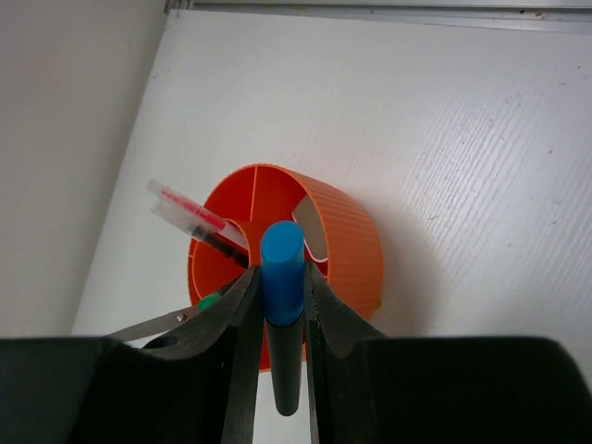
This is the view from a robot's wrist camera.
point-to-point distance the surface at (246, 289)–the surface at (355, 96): 0.272 m.
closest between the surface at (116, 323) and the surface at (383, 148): The surface at (383, 148).
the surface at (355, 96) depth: 0.337 m.
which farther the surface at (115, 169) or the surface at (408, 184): The surface at (115, 169).
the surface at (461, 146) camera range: 0.271 m.
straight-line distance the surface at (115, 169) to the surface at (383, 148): 0.531 m.
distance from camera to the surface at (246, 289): 0.113 m.
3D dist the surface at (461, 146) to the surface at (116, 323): 0.544 m.
